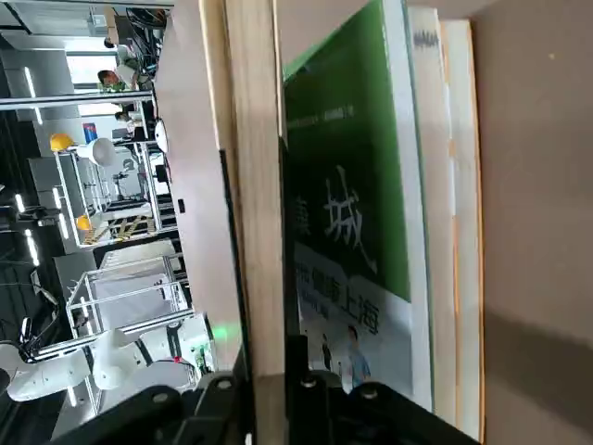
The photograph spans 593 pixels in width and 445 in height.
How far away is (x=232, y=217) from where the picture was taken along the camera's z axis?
0.332 feet

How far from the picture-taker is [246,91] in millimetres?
94

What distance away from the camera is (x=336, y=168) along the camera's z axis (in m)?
0.178

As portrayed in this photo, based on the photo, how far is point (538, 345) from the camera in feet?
0.469

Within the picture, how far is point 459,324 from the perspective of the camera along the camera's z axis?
0.162 m

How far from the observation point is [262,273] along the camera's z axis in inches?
4.20

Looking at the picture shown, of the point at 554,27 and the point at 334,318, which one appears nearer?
the point at 554,27

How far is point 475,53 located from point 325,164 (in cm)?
8.2

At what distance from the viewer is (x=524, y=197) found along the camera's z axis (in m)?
0.137

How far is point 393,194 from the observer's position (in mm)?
141

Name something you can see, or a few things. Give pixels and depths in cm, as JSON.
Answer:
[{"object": "green-and-white book", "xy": [357, 184], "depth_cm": 16.4}]

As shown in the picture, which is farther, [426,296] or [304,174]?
[304,174]

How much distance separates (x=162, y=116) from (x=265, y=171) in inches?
61.49

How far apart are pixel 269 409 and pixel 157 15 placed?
3.755ft

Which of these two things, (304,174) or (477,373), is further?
(304,174)

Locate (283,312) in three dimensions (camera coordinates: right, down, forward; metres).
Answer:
(-0.004, 0.028, 0.113)

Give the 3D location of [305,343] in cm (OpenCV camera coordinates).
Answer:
(0.3, 4.6, 14.0)

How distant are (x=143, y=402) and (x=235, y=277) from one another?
0.043 m
